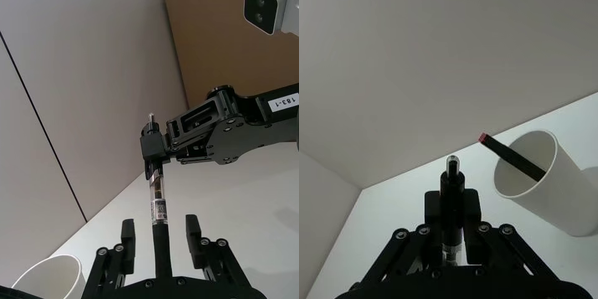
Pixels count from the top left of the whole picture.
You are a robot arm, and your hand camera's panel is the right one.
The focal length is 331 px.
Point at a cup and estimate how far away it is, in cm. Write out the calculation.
Position in the image: (558, 189)
Opposite edges: (536, 214), (569, 156)
Apparent size = sqrt((569 - 536)**2 + (214 - 156)**2) = 67 px
Actual size ~ 7.5 cm
Depth = focal length * actual size / apparent size = 331 * 7.5 / 67 = 37.1 cm
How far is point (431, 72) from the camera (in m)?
0.57
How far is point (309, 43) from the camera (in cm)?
57.7
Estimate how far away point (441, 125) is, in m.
0.67
